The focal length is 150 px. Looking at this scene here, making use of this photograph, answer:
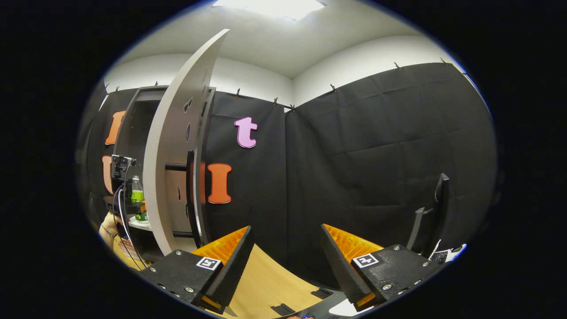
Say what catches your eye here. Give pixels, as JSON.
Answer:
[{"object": "bottle", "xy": [137, 190]}, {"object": "cabinet door", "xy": [177, 133]}, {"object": "wooden table", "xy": [266, 283]}]

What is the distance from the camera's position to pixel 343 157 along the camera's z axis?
31.60 inches

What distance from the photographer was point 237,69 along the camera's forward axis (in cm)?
169.1

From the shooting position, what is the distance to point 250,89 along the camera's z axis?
182.3cm

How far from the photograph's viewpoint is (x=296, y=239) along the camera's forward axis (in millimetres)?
965

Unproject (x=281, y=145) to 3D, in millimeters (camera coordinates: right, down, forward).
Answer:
(-21, -174, 1237)

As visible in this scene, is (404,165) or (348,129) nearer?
(404,165)

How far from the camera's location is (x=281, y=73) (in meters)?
2.172

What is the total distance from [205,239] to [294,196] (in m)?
0.775

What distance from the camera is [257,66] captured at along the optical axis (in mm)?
1925

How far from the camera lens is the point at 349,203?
710 millimetres

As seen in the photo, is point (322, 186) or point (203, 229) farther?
point (322, 186)

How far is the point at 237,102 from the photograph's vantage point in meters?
1.101

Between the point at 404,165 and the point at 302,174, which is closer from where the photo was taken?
the point at 404,165

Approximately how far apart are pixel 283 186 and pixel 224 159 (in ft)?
1.764

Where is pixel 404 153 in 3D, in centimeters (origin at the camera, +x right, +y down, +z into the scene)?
(59.4, -4.8, 51.0)

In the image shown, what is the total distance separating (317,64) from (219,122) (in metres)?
1.993

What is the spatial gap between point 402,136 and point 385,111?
0.665 feet
